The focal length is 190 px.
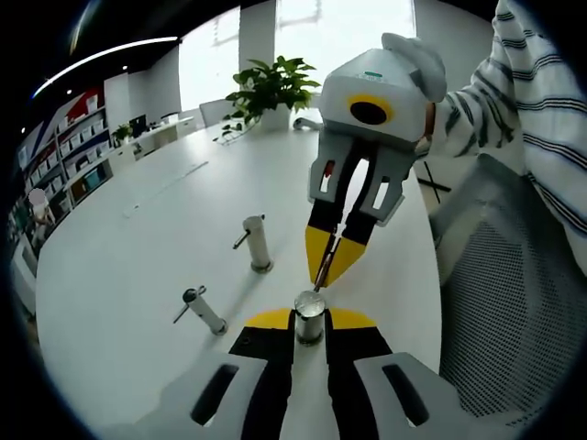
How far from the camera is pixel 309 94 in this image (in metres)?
0.774

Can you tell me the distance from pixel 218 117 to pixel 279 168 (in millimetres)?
1414

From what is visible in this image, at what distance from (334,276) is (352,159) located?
97mm

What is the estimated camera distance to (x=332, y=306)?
0.181 metres

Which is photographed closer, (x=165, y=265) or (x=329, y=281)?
(x=329, y=281)

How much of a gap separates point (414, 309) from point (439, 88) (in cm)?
20.1

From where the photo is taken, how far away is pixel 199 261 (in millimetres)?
221

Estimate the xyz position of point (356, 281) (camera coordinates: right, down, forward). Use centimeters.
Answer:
(5.5, 6.3, 20.4)

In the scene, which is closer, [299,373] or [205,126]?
[299,373]

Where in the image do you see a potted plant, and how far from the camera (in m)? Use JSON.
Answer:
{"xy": [270, 87], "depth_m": 0.664}

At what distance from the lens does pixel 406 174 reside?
0.136m

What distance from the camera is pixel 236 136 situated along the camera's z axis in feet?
2.445

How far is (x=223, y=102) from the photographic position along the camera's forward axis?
1372 millimetres

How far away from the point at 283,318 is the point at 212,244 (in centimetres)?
19.0

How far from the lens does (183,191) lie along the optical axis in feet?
1.207

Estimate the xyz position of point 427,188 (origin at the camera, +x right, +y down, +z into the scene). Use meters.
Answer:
(1.476, -0.443, 2.015)

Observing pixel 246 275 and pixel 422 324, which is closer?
pixel 422 324

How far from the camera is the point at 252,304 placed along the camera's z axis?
180 millimetres
